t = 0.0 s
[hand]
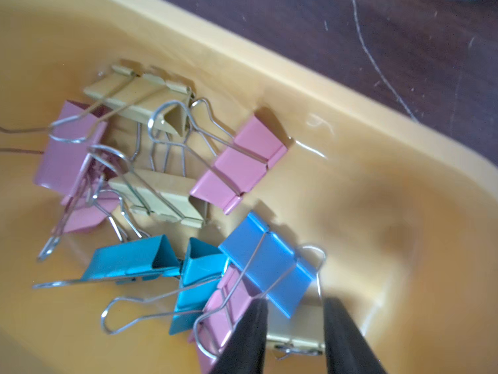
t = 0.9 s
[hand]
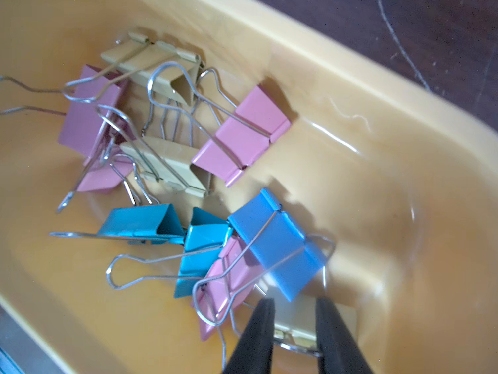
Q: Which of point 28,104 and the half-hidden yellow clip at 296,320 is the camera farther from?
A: Point 28,104
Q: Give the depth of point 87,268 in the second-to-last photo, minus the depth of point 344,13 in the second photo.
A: 6.6 cm
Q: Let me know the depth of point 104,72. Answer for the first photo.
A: Approx. 15.4 cm
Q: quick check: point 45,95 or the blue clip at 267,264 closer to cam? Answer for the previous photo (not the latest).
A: The blue clip at 267,264
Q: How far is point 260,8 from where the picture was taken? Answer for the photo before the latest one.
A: Approx. 12.7 cm
